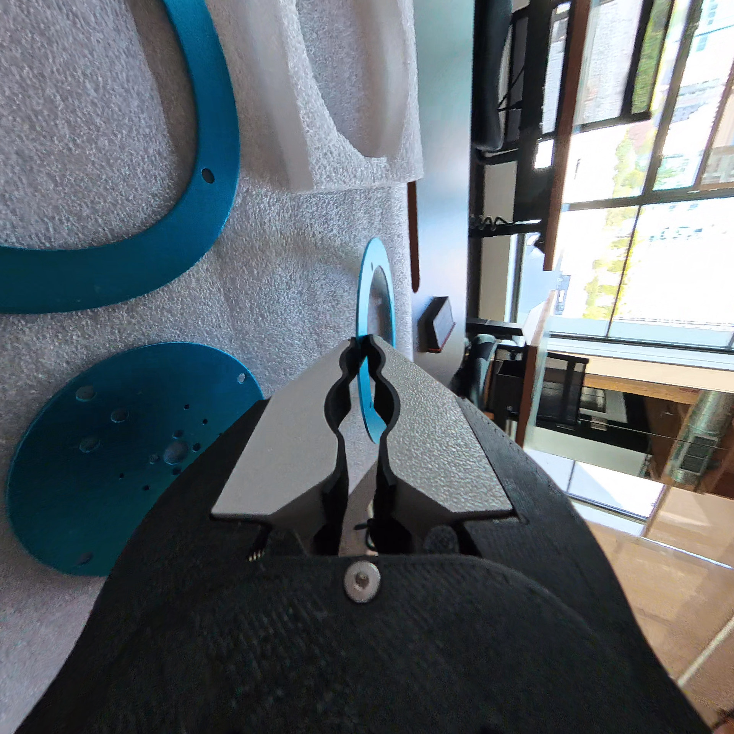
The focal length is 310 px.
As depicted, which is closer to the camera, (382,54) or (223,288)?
(223,288)

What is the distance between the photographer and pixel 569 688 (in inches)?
1.56

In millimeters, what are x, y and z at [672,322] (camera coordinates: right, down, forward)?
(2622, -379, 2645)

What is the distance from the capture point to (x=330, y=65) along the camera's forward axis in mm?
147

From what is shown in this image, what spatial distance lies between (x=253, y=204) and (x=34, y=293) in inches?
3.01

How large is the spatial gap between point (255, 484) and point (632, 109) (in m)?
1.957

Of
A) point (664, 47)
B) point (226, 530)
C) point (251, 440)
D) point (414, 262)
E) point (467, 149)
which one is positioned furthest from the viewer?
point (664, 47)

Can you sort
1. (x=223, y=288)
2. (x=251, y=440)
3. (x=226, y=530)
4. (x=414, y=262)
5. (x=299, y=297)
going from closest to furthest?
(x=226, y=530) → (x=251, y=440) → (x=223, y=288) → (x=299, y=297) → (x=414, y=262)

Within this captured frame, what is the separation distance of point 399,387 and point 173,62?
12.1 centimetres

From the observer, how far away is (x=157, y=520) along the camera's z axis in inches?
2.48

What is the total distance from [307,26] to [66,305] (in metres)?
0.150

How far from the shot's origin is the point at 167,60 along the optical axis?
92mm

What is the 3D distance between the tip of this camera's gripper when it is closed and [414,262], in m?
0.156

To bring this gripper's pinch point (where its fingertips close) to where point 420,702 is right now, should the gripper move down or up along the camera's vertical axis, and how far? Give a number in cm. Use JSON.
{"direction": "down", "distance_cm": 5.6}

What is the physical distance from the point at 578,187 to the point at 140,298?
3.380 meters

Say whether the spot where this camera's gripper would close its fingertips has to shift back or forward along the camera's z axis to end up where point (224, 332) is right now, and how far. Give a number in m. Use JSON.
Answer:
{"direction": "back", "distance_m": 0.032}

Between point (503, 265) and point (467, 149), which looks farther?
point (503, 265)

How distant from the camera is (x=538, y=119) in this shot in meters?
0.868

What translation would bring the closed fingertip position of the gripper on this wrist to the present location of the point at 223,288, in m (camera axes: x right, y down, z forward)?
(-0.053, -0.017, -0.035)

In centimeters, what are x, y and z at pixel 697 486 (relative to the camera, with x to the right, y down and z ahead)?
(269.1, 97.7, 251.0)

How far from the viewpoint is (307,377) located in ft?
0.347

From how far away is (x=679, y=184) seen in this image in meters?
2.242

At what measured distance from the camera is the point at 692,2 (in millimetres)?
1881

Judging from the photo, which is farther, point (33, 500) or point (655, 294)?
point (655, 294)

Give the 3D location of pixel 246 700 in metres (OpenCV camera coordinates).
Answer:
(-0.015, 0.042, 0.039)

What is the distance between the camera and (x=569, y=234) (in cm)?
274.4

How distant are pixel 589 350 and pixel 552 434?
899mm
